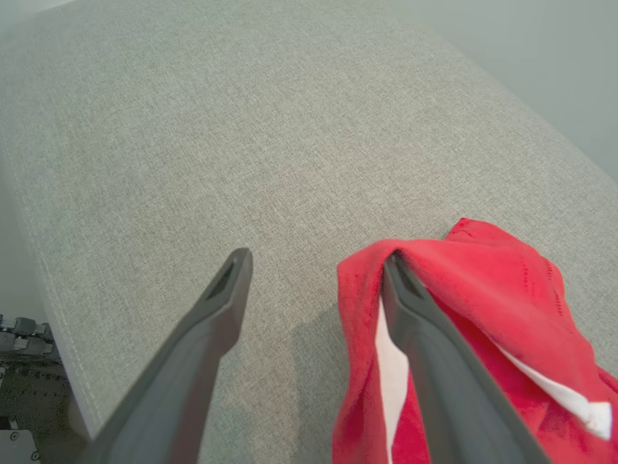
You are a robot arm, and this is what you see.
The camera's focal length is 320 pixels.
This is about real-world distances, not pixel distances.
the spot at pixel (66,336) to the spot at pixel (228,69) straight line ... 10.1in
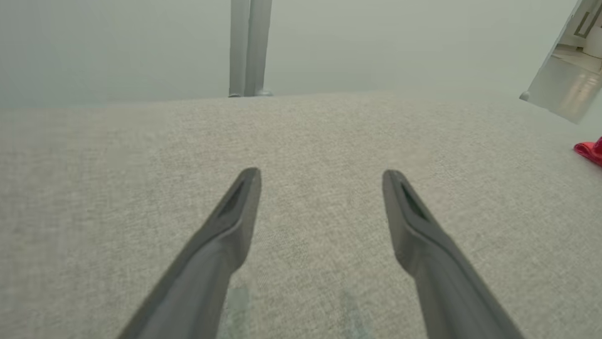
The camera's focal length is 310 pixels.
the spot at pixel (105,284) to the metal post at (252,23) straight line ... 21.1in
